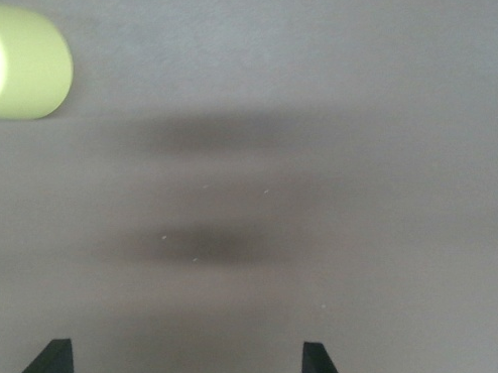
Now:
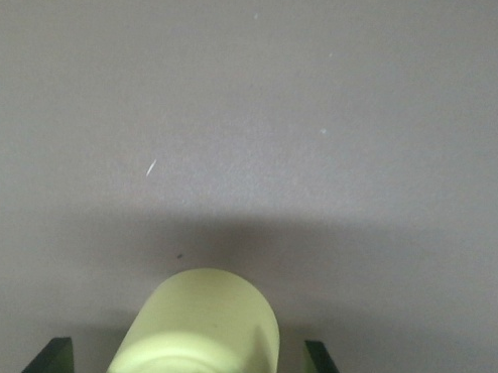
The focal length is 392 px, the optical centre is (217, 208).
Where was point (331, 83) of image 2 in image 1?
out of view
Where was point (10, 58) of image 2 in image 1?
out of view
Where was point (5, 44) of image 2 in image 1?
out of view
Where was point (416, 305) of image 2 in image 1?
[159, 12]
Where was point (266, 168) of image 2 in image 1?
out of view
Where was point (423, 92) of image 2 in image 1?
out of view
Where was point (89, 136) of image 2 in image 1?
out of view
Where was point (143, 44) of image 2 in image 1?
out of view
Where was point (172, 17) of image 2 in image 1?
out of view
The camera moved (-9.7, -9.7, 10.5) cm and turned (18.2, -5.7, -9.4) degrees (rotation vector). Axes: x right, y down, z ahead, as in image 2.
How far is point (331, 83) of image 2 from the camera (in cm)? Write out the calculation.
Same point in image 1: out of view, so can't triangulate
Estimated depth ≈ 20.0 cm
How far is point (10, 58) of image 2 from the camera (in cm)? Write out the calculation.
Same point in image 1: out of view, so can't triangulate
Estimated depth ≈ 21.5 cm
